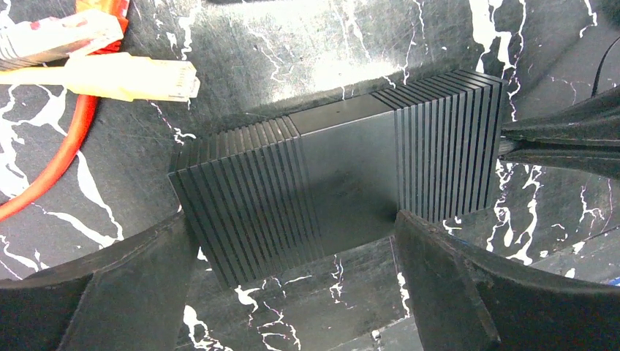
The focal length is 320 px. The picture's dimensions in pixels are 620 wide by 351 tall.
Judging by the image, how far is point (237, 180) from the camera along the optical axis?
12.3 cm

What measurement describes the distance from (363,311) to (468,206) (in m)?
0.104

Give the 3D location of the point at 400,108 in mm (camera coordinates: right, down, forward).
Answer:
(38, -27, 123)

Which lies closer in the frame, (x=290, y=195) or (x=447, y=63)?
(x=290, y=195)

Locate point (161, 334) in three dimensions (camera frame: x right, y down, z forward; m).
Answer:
(-0.047, 0.051, 0.102)

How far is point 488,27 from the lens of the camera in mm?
149

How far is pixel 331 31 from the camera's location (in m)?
0.134

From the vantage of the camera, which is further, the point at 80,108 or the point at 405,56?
the point at 405,56

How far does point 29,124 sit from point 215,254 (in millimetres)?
90

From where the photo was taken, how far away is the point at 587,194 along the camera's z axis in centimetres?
21.4

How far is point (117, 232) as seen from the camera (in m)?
0.150

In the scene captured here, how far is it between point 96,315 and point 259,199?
68mm

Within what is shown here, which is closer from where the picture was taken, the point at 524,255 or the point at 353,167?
the point at 353,167

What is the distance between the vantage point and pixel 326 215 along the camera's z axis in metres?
0.139

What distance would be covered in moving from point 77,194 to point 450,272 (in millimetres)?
152

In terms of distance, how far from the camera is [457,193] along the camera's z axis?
15.1 centimetres

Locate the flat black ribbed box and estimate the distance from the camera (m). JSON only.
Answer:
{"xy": [343, 175], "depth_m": 0.131}

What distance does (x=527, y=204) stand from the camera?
20.5cm
